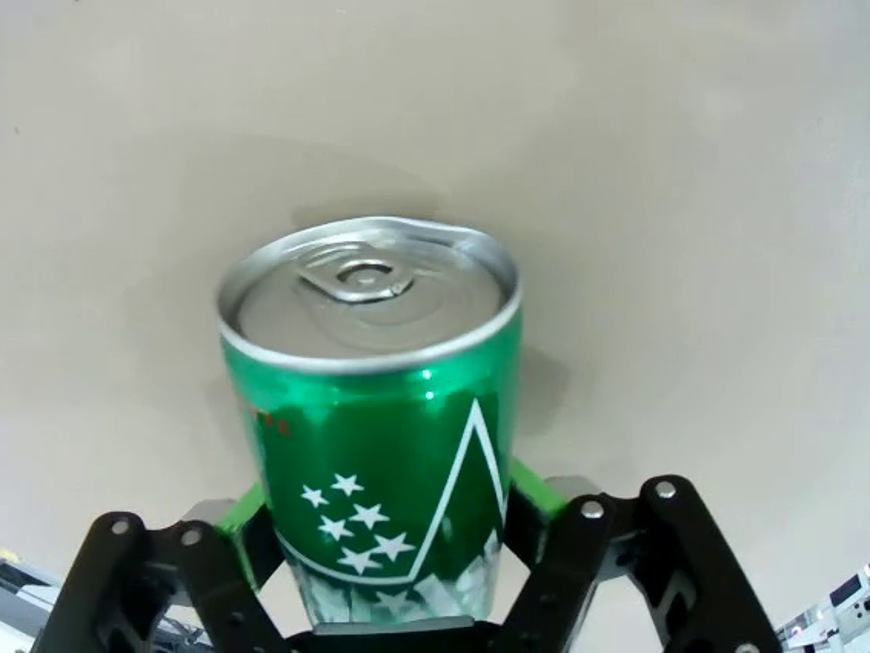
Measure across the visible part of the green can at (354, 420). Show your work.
True size ~ 5.4 cm
Edge pixels: (245, 420), (514, 420)
Size in the image = 514 - 245 = 269 px
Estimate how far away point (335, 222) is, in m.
0.120
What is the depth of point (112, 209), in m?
0.123
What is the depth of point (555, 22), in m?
0.092
